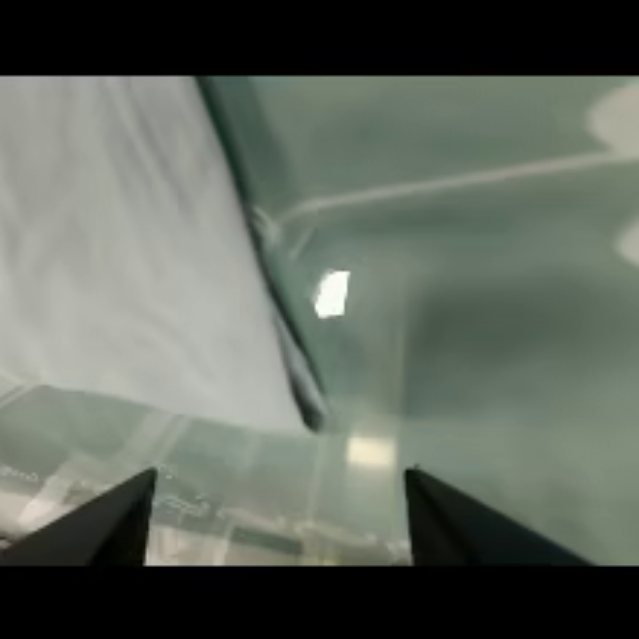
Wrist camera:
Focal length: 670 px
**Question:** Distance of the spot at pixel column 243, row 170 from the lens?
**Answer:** 16.9 centimetres.

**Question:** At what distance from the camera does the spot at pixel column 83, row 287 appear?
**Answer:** 22.8 centimetres.

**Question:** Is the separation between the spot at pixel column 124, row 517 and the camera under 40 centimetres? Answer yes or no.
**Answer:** Yes.

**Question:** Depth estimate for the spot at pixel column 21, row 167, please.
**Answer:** 19.9 centimetres.

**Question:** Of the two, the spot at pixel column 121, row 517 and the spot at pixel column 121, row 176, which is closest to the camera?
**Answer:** The spot at pixel column 121, row 517.

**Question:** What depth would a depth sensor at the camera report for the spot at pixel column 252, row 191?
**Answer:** 17.2 centimetres.

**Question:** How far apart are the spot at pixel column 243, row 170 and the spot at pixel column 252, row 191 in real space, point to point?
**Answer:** 0.6 centimetres.

